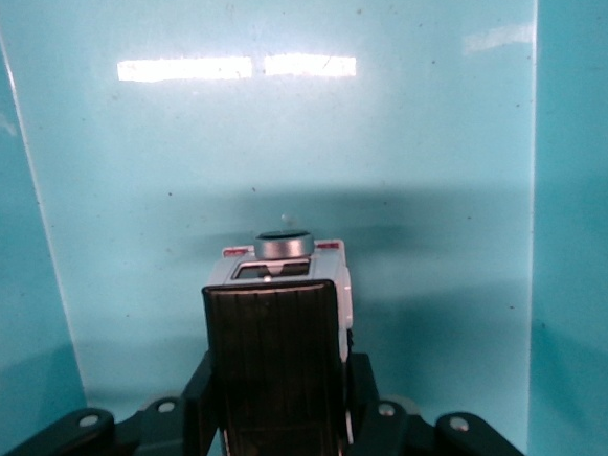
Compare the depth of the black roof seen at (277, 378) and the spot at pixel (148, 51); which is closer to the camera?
The black roof seen at (277, 378)

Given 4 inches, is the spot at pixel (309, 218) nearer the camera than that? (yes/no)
No

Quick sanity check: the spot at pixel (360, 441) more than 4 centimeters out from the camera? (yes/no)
Yes

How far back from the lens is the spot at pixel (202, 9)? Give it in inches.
6.5 inches

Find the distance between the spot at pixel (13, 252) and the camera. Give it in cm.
16.6 centimeters

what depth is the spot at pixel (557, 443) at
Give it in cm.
17.5 centimeters

